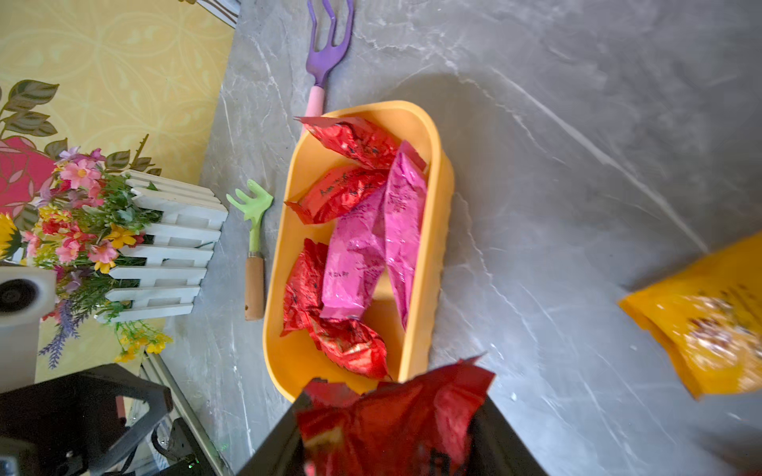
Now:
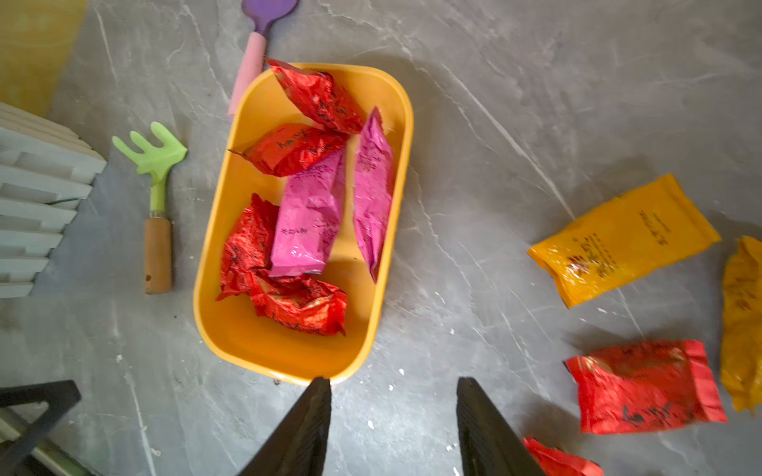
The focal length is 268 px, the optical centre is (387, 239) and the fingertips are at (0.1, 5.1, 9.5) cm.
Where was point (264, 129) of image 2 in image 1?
[316, 176]
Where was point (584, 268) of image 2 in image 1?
[725, 339]
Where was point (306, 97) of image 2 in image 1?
[336, 145]
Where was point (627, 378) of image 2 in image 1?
out of view
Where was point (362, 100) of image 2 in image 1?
[399, 133]
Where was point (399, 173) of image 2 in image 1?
[426, 212]
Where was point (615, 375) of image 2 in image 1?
out of view
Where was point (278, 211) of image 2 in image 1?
[327, 253]
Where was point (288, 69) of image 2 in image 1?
[317, 124]
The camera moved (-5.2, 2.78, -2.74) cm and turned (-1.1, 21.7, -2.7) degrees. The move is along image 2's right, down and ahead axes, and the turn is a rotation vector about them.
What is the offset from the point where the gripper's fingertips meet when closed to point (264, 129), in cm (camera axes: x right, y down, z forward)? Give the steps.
Match in image 1: (316, 176)
Lens distortion: small
Corrected for the turn = (316, 176) rotated by (1.1, -21.7, 2.7) degrees = (192, 151)
Parallax in x = 192 - 264 = -72 px
Pixels from centre = 192 - 387 = -195 px
Depth = (focal length * move right - pixels from centre * move ahead) / parallax = (268 * (-5.2) - (-195) * (-2.74)) / (-72) = (-1393.6 - 534.3) / (-72) = -1927.9 / (-72) = 26.8 cm
Right of the camera ≈ -12.3 cm
Down from the camera ≈ -10.2 cm
Offset = (right, down, depth) - fingertips = (-12.3, -10.2, 26.8) - (0.1, 5.1, 9.5) = (-12.4, -15.3, 17.3) cm
Would closing now pinch that exact spot? no
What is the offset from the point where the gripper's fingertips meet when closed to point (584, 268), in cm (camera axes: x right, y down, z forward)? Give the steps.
Match in image 1: (725, 339)
Lens distortion: small
Corrected for the turn = (725, 339) rotated by (1.1, -21.7, 2.7) degrees = (537, 315)
Parallax in x = 537 - 584 = -47 px
Pixels from centre = 537 - 387 = 150 px
Depth = (focal length * move right - pixels from centre * move ahead) / parallax = (268 * (-5.2) - 150 * (-2.74)) / (-47) = (-1393.6 - (-411)) / (-47) = -982.6 / (-47) = 20.9 cm
Right of the camera ≈ 15.4 cm
Down from the camera ≈ 2.1 cm
Offset = (right, down, depth) - fingertips = (15.4, 2.1, 20.9) - (0.1, 5.1, 9.5) = (15.3, -3.0, 11.4) cm
Would closing now pinch that exact spot? no
